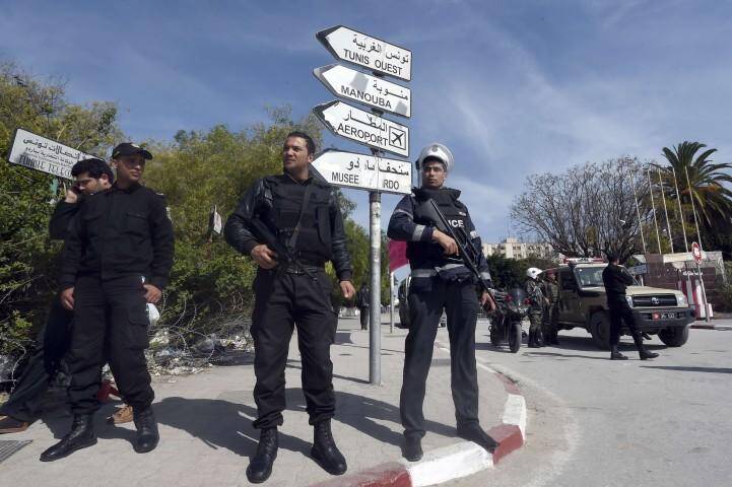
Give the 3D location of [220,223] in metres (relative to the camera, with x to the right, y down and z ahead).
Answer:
(-1.88, -0.26, 6.55)

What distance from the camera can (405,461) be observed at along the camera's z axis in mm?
3008

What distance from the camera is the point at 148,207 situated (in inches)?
139

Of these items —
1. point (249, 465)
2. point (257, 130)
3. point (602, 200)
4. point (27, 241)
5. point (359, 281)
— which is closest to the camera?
point (249, 465)

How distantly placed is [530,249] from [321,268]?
3593 cm

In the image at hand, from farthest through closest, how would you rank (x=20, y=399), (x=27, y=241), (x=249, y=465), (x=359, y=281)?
1. (x=359, y=281)
2. (x=27, y=241)
3. (x=20, y=399)
4. (x=249, y=465)

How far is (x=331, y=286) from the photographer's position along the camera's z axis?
329 centimetres

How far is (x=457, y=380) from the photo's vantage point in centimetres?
351

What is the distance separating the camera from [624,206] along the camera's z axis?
30.5m

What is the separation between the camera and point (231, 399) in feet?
15.3

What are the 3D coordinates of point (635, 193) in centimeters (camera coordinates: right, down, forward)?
(1608, -300, 3028)

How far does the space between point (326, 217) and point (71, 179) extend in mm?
2910

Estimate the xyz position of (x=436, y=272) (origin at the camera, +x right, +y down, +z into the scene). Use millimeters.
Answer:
(478, 197, 3453)

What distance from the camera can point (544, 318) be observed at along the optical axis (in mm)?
11555

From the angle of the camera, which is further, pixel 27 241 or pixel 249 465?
pixel 27 241

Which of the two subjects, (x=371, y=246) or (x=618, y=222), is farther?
(x=618, y=222)

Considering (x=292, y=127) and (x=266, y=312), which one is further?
(x=292, y=127)

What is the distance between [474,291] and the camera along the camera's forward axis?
361cm

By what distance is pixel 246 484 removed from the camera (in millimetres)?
2684

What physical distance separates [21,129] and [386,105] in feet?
11.4

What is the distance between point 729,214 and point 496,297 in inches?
1474

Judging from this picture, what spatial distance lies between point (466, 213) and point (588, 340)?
998 cm

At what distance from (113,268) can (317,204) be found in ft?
4.55
